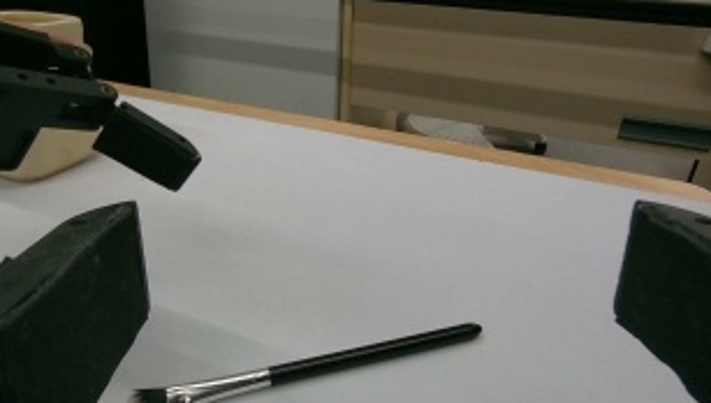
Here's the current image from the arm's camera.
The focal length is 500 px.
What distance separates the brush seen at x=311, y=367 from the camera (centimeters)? The brush seen at x=311, y=367 lies at roughly 21.3 cm from the camera.
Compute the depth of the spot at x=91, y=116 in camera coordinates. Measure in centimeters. The z-distance from the camera to the spot at x=91, y=116 is 19.7 cm.
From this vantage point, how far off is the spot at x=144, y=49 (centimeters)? As far as I can tell, the spot at x=144, y=49 is 150.6 cm from the camera.
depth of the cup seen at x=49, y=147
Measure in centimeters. In this image, the depth of the cup seen at x=49, y=147 is roughly 35.6 cm.
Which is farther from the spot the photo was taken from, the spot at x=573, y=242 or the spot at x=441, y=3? From the camera's viewpoint, the farther of the spot at x=573, y=242 and the spot at x=441, y=3 is the spot at x=441, y=3.
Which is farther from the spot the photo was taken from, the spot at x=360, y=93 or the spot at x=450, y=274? Given the spot at x=360, y=93 and the spot at x=450, y=274, the farther one from the lens is the spot at x=360, y=93.
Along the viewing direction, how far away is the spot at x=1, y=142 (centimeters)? In this image, the depth of the spot at x=1, y=142 is roughly 18.2 cm.
